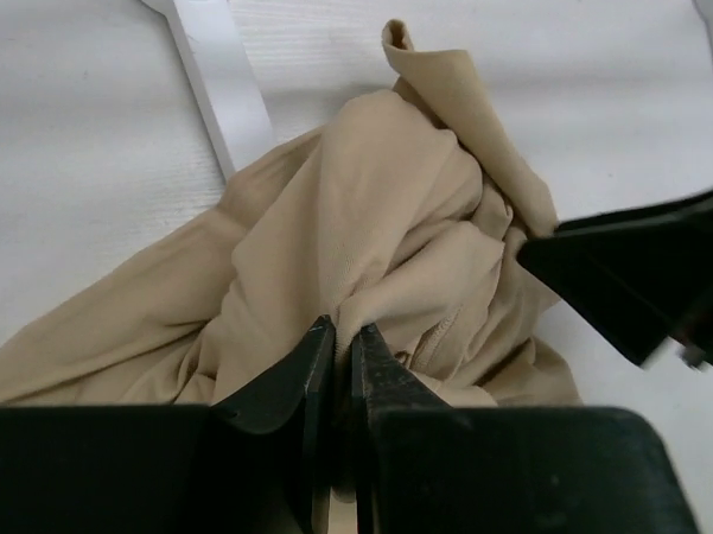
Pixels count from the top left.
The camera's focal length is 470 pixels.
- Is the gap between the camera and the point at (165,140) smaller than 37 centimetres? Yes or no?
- yes
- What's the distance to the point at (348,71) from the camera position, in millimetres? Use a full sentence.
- Along the camera's viewing axis, the point at (348,71) is 300 millimetres out.
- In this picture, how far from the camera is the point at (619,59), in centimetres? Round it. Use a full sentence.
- The depth of the point at (619,59) is 40 centimetres.
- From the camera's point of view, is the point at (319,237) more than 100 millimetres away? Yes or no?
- yes
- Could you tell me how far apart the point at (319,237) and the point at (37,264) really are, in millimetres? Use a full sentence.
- The point at (319,237) and the point at (37,264) sit about 149 millimetres from each other.
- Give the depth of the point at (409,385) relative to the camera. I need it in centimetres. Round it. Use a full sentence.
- The camera sees the point at (409,385) at a depth of 9 centimetres.
